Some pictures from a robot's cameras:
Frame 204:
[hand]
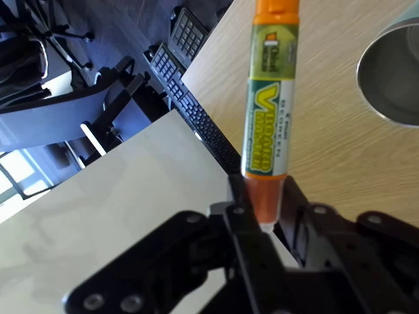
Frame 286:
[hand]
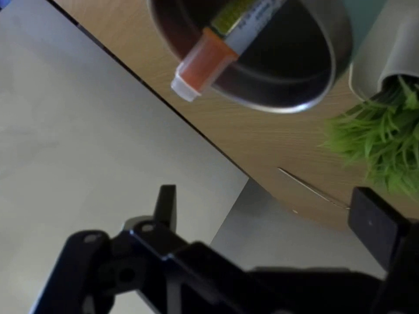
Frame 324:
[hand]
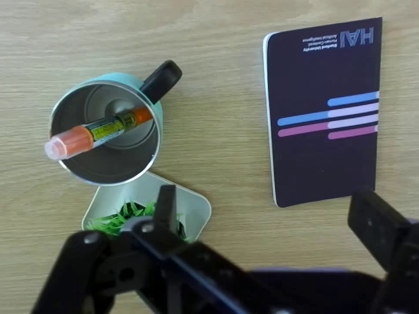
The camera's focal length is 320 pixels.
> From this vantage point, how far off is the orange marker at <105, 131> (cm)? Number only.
28.1
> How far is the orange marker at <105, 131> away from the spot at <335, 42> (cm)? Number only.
25.5
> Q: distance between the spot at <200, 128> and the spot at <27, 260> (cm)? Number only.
28.7
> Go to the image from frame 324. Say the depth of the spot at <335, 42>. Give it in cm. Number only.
34.5
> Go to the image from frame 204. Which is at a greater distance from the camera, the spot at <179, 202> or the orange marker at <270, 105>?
spot at <179, 202>
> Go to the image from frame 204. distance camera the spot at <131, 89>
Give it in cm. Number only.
147.1
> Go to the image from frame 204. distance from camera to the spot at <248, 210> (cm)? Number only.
12.8
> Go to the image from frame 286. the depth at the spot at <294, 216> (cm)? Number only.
83.4
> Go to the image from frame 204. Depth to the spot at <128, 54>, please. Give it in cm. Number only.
210.8
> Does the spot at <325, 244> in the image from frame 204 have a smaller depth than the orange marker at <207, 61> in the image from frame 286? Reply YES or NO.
YES.
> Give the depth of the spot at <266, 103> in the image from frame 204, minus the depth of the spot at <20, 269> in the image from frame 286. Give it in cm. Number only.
-54.2
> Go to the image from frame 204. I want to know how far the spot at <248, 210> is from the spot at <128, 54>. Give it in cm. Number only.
217.0
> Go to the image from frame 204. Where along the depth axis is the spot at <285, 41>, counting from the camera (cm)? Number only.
13.6
